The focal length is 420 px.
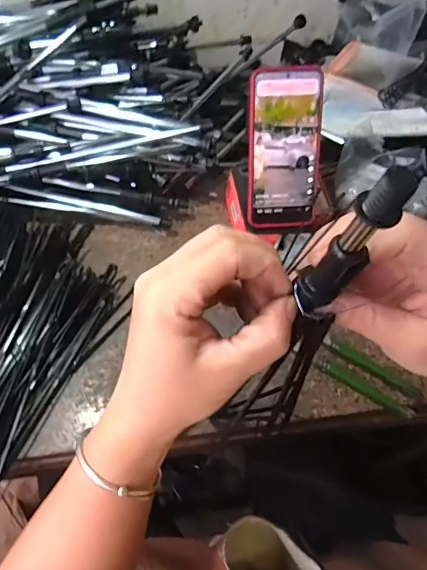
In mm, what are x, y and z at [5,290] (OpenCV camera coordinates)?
(-232, 8, 447)

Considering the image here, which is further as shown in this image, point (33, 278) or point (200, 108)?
point (200, 108)

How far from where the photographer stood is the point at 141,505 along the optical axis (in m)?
0.255

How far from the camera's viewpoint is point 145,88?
0.628m

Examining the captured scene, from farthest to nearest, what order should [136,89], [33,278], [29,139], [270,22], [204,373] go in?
[270,22]
[136,89]
[29,139]
[33,278]
[204,373]

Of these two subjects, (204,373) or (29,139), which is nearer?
(204,373)

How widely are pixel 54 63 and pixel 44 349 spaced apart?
1.280ft

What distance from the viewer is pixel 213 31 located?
78.8cm

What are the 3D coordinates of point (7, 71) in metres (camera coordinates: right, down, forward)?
(-0.270, -0.274, 0.544)

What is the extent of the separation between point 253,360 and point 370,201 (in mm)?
81

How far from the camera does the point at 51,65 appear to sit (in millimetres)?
570

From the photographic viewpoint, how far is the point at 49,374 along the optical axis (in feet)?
1.450

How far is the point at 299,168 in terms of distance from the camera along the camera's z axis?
506 millimetres

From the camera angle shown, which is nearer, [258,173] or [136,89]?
[258,173]

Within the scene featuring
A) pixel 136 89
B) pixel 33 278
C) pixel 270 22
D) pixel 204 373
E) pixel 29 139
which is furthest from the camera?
pixel 270 22

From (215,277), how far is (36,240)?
0.372m

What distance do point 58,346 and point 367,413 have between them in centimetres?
34.6

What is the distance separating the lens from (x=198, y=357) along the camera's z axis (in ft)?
0.636

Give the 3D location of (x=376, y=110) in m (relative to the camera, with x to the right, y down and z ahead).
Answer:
(0.242, -0.261, 0.712)

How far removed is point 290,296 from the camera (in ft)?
0.697

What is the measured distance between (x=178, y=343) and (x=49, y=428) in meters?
0.301

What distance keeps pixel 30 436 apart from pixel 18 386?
54 mm

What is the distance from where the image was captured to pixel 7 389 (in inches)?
16.10
